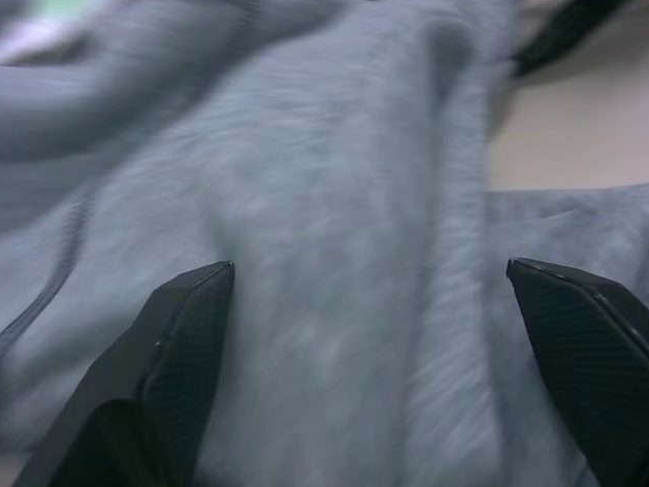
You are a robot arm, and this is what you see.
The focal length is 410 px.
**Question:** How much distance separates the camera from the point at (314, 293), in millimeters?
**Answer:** approximately 88 mm

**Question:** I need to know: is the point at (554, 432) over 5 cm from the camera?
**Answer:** yep

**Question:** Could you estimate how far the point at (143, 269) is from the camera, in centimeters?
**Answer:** approximately 10.0 cm

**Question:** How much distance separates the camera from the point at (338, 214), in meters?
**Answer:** approximately 0.095 m

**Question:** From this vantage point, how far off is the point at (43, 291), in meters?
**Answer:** approximately 0.106 m

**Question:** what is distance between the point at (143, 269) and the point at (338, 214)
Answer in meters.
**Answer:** approximately 0.050 m

